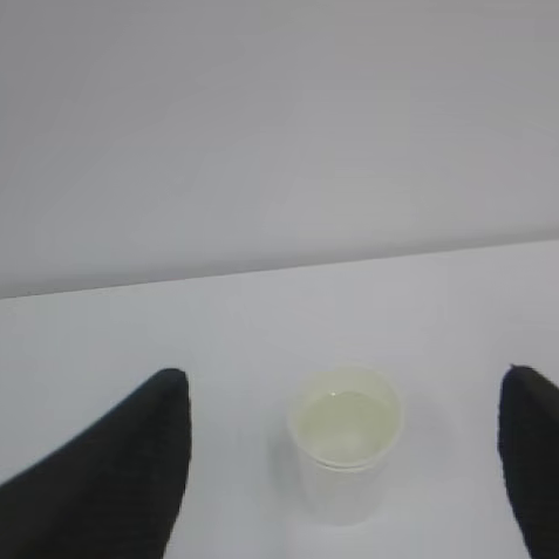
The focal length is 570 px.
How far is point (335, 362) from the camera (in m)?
0.499
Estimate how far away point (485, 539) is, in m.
0.377
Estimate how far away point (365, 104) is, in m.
0.519
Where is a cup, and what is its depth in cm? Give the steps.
Location: (347, 413)
Edge pixels: (334, 371), (369, 514)
Apparent size = √((369 - 334)² + (514 - 371)²) = 147 px
True size ≈ 9.9 cm
Distance from the camera = focal length × true size / apparent size = 570 × 9.9 / 147 = 38.4 cm
